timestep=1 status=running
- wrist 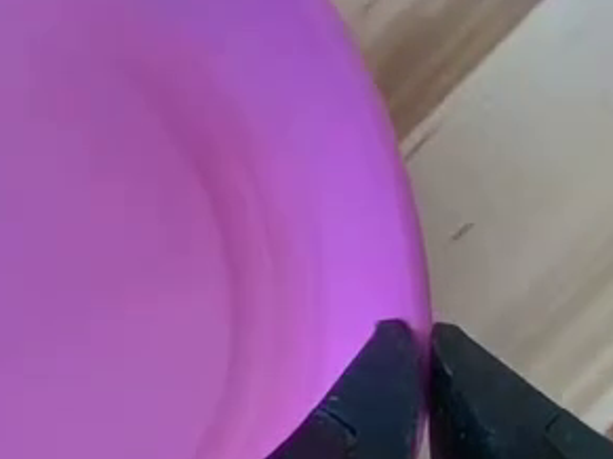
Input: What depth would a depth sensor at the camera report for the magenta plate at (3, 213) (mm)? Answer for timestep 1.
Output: approx. 135 mm
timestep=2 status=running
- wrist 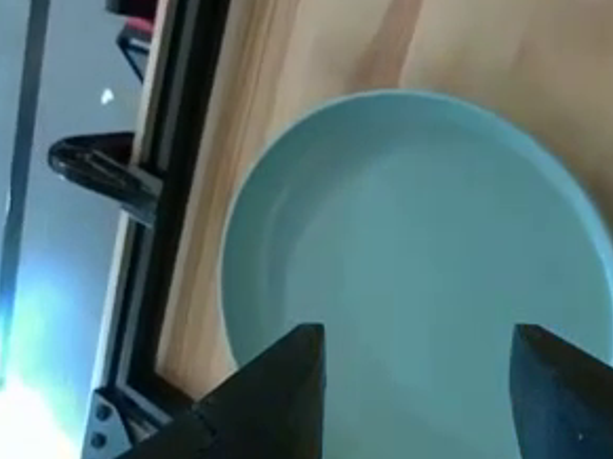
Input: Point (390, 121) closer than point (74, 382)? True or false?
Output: true
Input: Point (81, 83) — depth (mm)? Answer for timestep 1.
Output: approx. 129 mm
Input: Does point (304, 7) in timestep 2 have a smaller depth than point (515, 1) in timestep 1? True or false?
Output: false
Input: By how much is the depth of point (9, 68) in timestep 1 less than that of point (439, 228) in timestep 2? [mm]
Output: 150 mm
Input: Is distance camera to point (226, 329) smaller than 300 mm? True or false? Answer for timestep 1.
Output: true
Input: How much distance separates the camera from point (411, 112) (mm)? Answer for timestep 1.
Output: approx. 138 mm
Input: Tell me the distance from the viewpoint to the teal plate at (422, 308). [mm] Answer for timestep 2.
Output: approx. 289 mm
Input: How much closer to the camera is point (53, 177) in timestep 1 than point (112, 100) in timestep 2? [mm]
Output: 1496 mm
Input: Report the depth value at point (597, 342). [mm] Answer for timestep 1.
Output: approx. 153 mm
